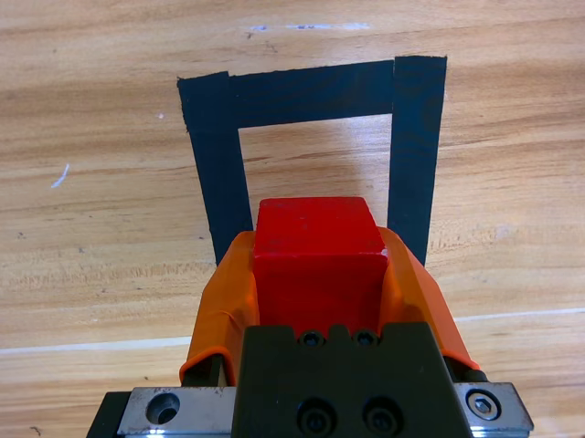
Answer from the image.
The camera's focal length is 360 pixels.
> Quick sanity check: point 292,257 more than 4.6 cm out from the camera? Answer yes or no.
yes
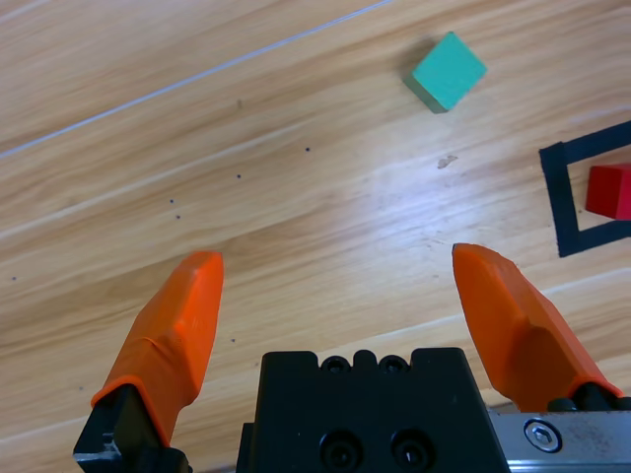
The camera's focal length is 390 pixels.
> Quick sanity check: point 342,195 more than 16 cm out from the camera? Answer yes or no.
yes
